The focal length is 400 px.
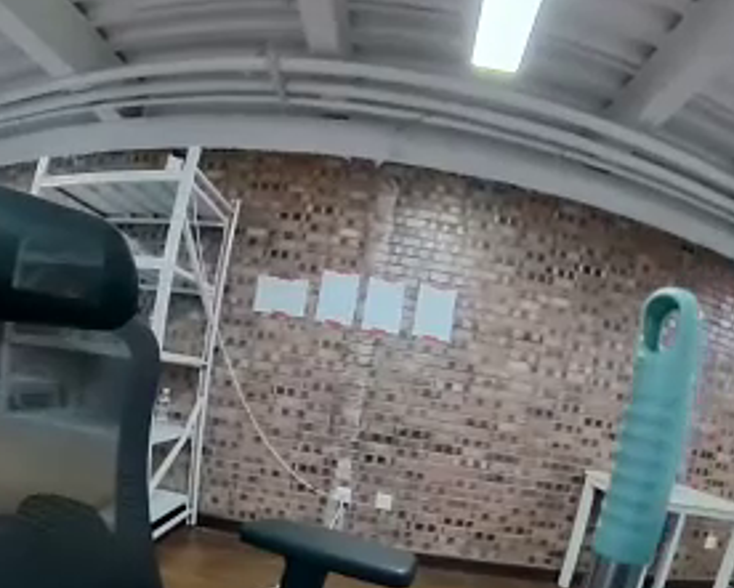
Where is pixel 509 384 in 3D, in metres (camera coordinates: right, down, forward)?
(0.848, 0.503, 2.275)

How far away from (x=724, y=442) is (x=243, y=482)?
330.8cm

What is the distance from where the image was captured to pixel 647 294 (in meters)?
2.377

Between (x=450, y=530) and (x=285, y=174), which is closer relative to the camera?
(x=450, y=530)

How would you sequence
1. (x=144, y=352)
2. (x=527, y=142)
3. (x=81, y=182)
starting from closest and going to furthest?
(x=144, y=352) → (x=81, y=182) → (x=527, y=142)

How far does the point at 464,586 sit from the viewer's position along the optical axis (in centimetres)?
177.9

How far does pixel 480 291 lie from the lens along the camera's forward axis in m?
2.404

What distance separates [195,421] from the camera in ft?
7.218

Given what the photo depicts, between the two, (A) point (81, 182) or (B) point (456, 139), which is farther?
(B) point (456, 139)

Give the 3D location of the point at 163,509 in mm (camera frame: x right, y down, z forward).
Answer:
(-1192, 1148, 1915)

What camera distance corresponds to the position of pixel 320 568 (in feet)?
1.398

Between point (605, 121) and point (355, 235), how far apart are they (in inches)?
59.66

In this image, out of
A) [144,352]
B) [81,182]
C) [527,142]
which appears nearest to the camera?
[144,352]

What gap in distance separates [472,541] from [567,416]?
38.69 inches

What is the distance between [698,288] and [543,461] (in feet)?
5.392

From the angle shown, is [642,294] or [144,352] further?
[642,294]

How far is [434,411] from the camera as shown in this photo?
2251 mm

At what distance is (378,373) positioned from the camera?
230.8 centimetres

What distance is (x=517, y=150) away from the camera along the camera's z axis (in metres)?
2.581

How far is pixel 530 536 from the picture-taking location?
80.55 inches

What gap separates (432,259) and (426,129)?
86.2 centimetres

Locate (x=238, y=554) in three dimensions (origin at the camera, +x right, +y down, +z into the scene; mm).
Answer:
(-756, 1409, 1862)

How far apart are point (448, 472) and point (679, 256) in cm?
215.5
